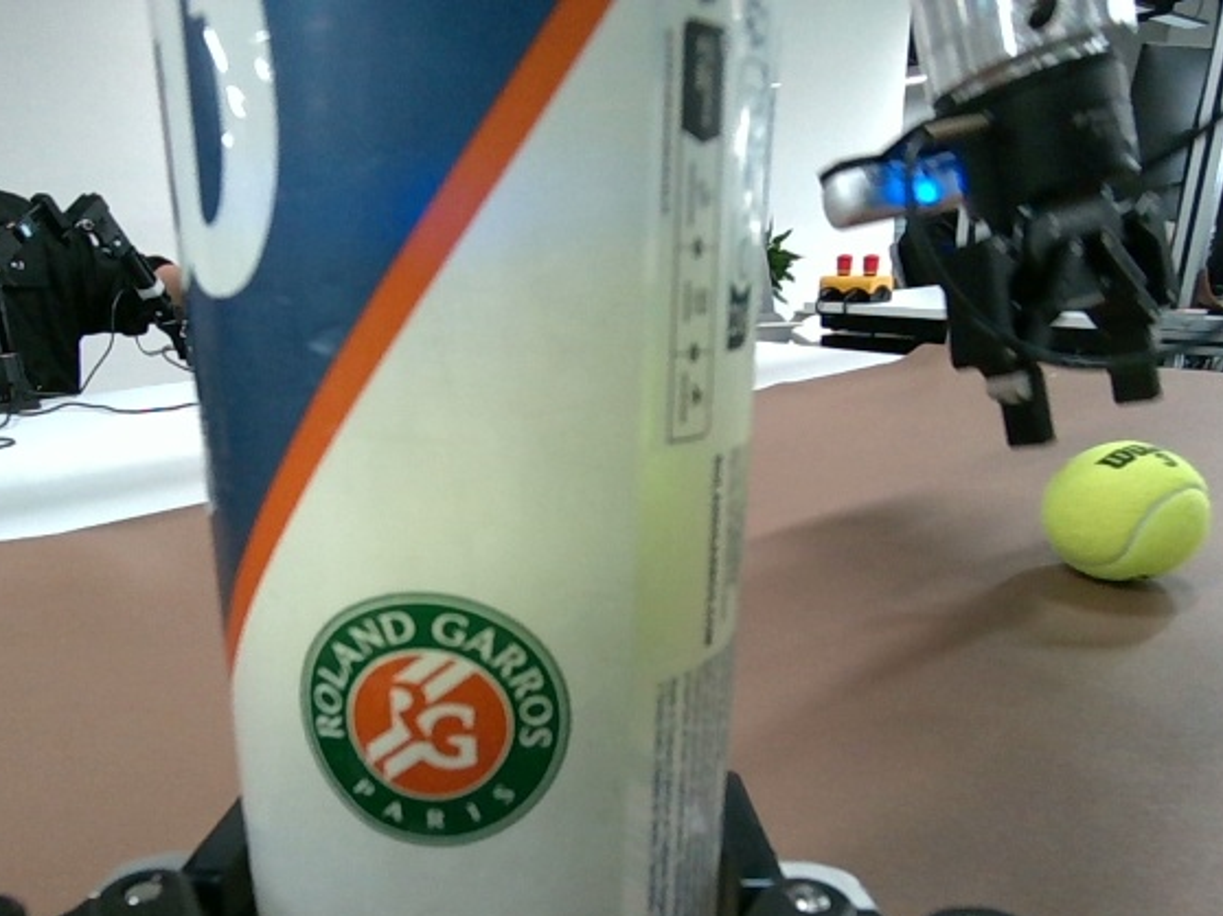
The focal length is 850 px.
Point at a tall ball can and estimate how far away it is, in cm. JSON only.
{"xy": [470, 220], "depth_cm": 7.5}
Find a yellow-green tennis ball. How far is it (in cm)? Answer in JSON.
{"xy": [1127, 509], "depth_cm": 38.2}
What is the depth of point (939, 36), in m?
0.408
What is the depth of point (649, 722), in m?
0.095
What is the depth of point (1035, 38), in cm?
38.5
